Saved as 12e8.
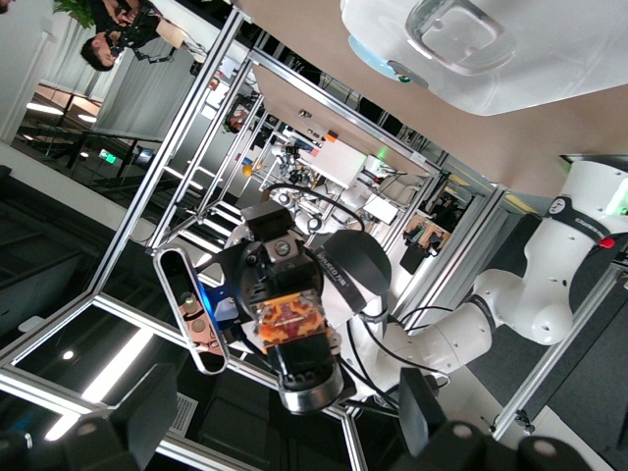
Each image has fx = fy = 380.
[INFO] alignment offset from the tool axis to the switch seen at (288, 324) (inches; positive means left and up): +0.1, +0.5
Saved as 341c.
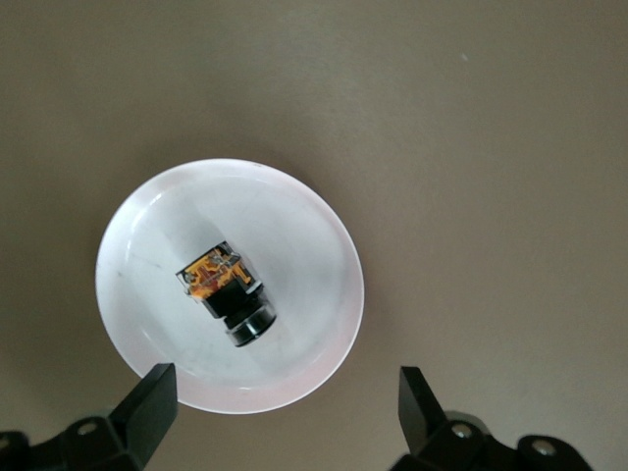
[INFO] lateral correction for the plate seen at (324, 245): right
